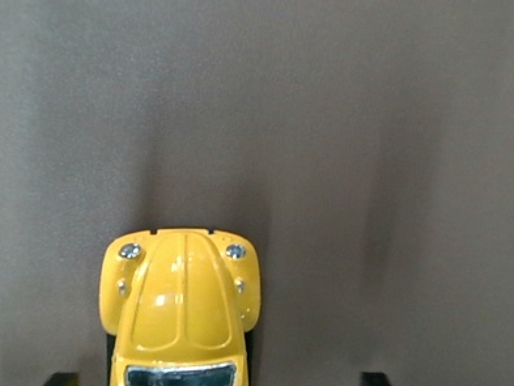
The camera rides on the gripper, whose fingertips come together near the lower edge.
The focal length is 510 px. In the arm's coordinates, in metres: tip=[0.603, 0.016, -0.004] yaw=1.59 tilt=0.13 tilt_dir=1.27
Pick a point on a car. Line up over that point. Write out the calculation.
Car: pixel (177, 370)
Going straight down, the gripper lands at: (220, 384)
Gap right in the image ≈ -0.013 m
Gap up in the image ≈ 0.022 m
Image right, in the arm's axes = (cos(yaw), sin(yaw)) = (cos(1.59), sin(1.59)) = (-0.019, 1.000)
Image up, in the arm's axes = (-sin(yaw), cos(yaw)) = (-1.000, -0.019)
Move = gap right · image right + gap up · image up = -0.013 · (-0.019, 1.000) + 0.022 · (-1.000, -0.019) = (-0.022, -0.013) m
Goal = tip + move = (0.603, 0.016) + (-0.022, -0.013) = (0.581, 0.003) m
Length of the move = √((-0.022)² + (-0.013)²) = 0.026 m
Lined up to begin with (within 0.02 m)? 0.026 ≥ 0.02, so no
